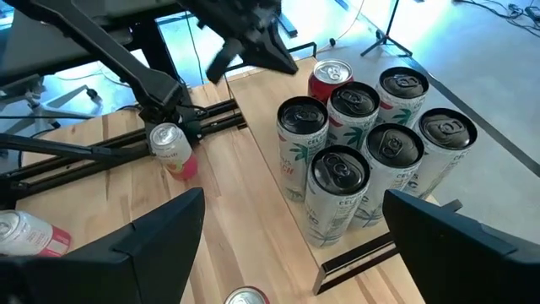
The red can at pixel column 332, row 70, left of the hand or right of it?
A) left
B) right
B)
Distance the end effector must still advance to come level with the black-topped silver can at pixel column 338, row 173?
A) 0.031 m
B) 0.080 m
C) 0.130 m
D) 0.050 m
C)
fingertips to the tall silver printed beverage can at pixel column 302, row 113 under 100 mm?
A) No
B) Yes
A)
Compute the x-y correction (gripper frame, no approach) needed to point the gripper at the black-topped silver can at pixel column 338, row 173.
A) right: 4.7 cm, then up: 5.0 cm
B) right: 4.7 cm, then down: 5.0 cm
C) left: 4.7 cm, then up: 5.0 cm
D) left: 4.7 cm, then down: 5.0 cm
B)
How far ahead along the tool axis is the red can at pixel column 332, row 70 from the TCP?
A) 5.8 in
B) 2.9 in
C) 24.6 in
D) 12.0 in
D)
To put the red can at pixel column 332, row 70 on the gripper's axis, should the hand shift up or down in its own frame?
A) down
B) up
B)
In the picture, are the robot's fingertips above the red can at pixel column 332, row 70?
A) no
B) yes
A)
